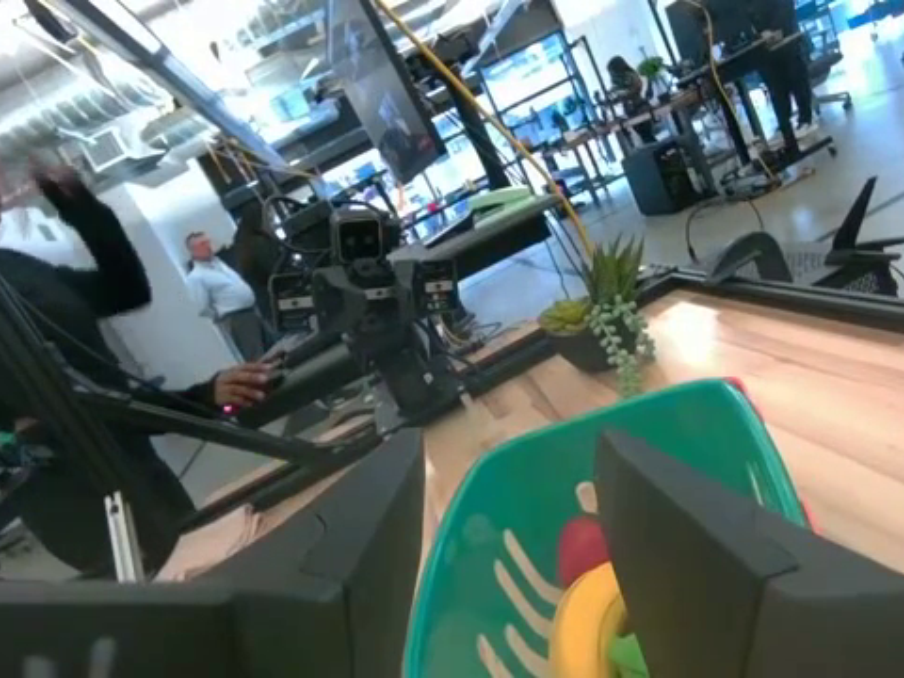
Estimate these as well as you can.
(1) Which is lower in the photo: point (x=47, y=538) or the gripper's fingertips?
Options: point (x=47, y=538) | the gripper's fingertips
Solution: point (x=47, y=538)
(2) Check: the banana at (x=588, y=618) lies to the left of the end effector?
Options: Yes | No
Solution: No
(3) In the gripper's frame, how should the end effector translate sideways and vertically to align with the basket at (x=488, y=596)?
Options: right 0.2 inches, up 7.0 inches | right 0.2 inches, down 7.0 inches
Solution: right 0.2 inches, down 7.0 inches
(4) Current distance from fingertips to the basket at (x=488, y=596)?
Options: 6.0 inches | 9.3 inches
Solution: 9.3 inches
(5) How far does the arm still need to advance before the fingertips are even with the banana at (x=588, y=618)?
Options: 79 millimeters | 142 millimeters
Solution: 142 millimeters
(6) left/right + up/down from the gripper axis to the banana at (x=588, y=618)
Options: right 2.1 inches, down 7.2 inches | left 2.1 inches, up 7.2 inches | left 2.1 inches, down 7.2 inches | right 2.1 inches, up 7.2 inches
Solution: right 2.1 inches, down 7.2 inches
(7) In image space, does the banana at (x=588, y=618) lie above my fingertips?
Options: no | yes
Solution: no
